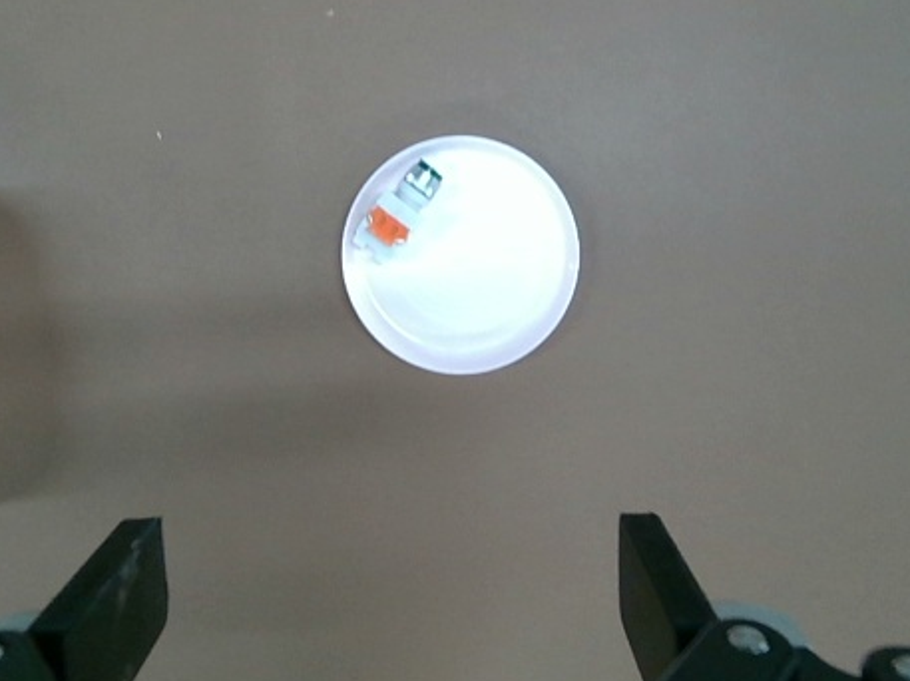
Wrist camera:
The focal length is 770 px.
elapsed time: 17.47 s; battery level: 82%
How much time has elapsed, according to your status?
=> 17.47 s
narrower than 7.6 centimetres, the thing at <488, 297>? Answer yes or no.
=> No
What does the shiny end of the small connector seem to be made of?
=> Metal
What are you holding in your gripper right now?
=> Nothing
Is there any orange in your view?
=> Yes
